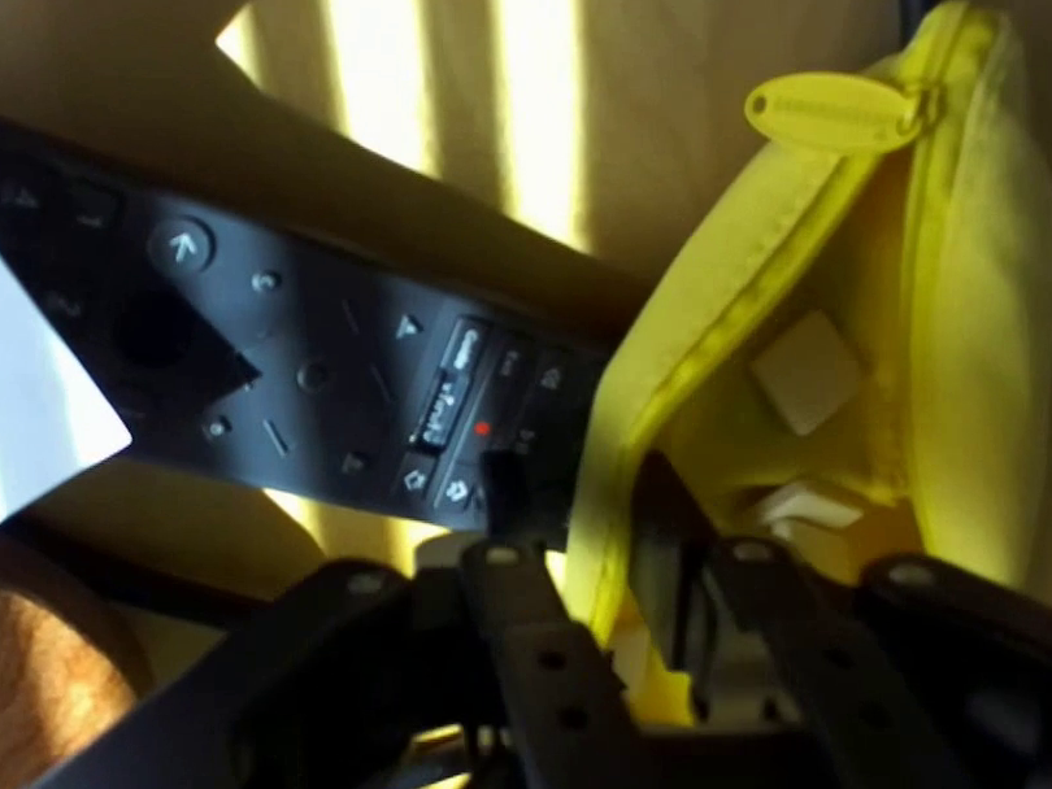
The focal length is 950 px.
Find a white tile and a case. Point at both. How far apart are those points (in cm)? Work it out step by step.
White tile: at (808, 371), depth ≈ 17.2 cm
Case: at (991, 314), depth ≈ 15.6 cm
Gap in the image plane ≈ 2.5 cm
Depth gap = 17.2 − 15.6 = 1.6 cm
Straight-line distance = √(gap in the image plane² + depth gap²) = √(2.5² + 1.6²) = 3.0 cm
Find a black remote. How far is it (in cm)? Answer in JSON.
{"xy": [309, 354], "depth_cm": 15.8}
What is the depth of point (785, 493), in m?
0.179
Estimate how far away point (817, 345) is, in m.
0.171
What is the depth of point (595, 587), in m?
0.159
